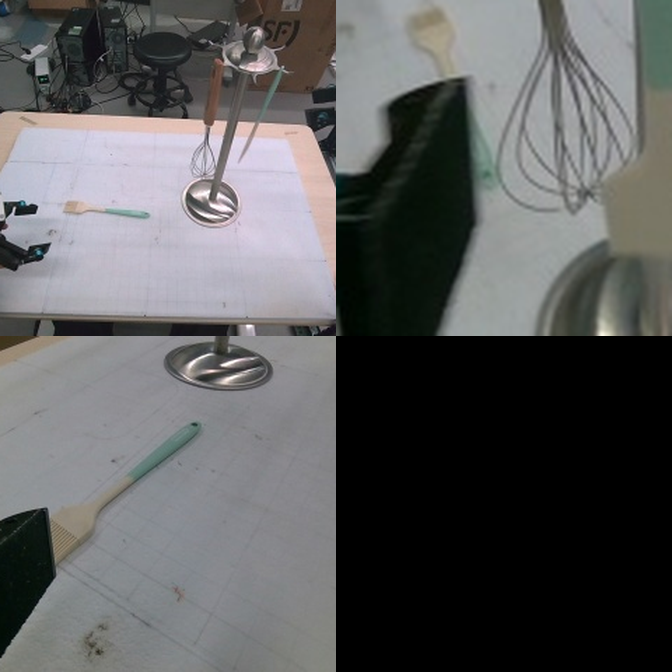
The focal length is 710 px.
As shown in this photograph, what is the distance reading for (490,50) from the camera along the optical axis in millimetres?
598

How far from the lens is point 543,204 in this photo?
50.3cm

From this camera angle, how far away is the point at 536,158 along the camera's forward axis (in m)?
0.525

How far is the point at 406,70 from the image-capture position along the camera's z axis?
600 millimetres

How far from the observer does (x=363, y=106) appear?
0.585 metres

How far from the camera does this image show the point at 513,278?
0.475 metres

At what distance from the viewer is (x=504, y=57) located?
592 millimetres

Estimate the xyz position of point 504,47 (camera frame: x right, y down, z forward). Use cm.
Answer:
(0.1, -10.2, 59.7)

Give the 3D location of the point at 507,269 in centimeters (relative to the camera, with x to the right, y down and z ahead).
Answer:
(0.4, 6.6, 48.0)

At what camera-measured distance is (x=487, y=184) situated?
518 mm

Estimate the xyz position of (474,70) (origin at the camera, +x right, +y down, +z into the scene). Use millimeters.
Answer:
(-23, -81, 587)

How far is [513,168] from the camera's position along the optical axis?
20.71 inches
